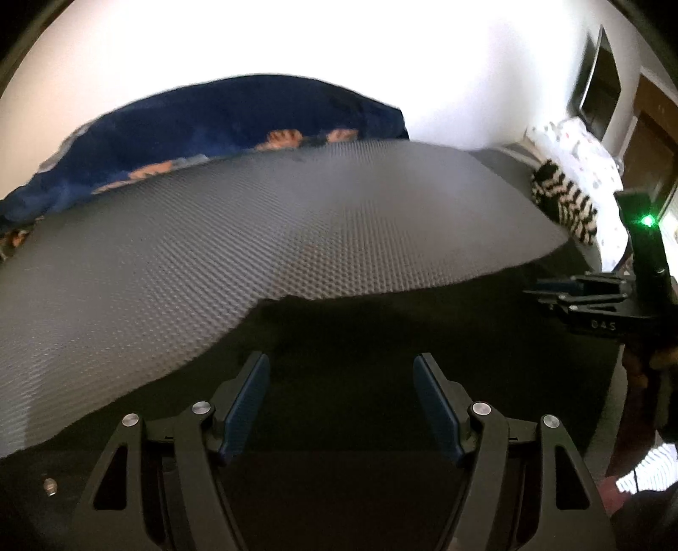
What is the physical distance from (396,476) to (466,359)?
102mm

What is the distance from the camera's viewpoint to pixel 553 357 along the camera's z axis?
180 millimetres

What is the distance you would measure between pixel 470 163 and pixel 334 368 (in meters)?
0.533

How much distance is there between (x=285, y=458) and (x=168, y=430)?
0.074 meters

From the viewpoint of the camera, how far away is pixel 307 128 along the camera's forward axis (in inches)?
12.65

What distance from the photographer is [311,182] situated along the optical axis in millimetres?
294

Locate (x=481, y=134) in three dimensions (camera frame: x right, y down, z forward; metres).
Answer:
(0.423, -0.445, 0.588)

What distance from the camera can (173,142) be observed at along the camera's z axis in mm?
237

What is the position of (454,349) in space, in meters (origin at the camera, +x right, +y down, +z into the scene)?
(0.088, 0.047, 0.179)

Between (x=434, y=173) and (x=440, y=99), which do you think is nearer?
(x=434, y=173)

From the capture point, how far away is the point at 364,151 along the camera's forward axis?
1.233ft

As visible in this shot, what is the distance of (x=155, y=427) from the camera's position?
0.062 meters

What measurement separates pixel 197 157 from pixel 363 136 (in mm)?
262

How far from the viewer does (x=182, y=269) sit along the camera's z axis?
19.1 cm

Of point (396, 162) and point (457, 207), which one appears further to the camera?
point (396, 162)

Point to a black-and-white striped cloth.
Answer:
(563, 198)

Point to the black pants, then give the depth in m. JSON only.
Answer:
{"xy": [381, 334], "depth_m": 0.176}

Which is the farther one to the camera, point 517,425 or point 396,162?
point 396,162

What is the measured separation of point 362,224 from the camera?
0.261 metres

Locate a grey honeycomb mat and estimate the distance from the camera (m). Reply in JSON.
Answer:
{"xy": [254, 221], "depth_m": 0.238}
